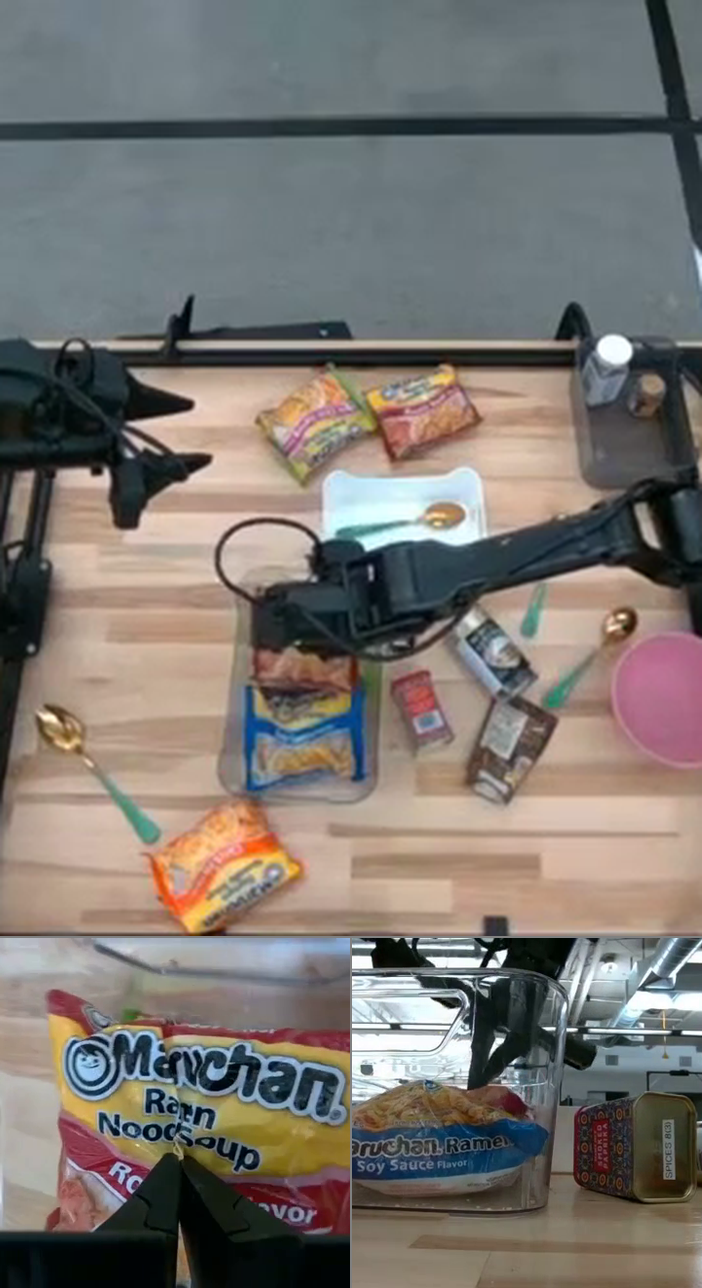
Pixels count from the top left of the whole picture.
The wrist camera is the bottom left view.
[INFO] depth reading for pixel 345,1022: 155 millimeters
[INFO] additional distance pixel 42,992 beyond the red ramen pack at 228,1104: 116 millimeters
[INFO] pixel 285,1173 camera range: 94 millimeters
[INFO] pixel 79,1128 distance from viewpoint: 112 millimeters
